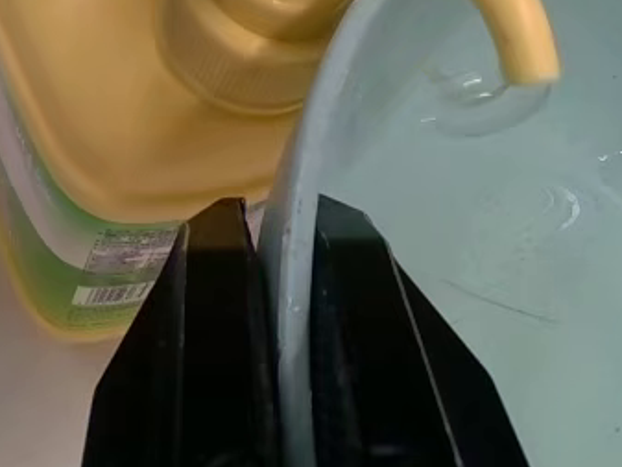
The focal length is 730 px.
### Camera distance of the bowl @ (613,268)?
14.4 centimeters.

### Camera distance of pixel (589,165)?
14.2 centimeters.

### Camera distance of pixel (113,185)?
12.3 centimeters.

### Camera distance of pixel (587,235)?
14.3 centimeters.

